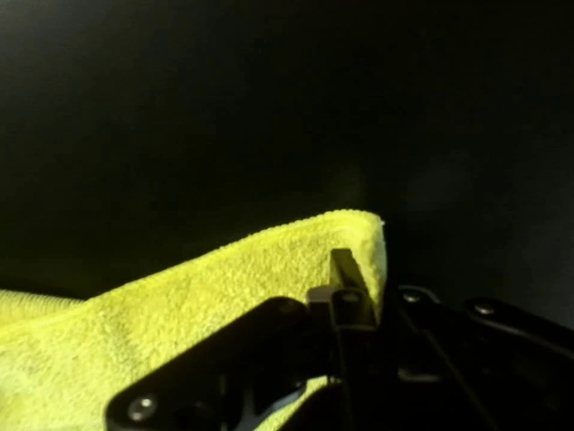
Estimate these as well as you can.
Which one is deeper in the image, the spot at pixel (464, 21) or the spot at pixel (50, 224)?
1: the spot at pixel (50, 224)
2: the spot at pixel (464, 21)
1: the spot at pixel (50, 224)
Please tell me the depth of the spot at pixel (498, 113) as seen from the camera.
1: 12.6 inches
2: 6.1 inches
2: 6.1 inches
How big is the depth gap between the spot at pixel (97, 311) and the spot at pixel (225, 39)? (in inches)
1.0 inches
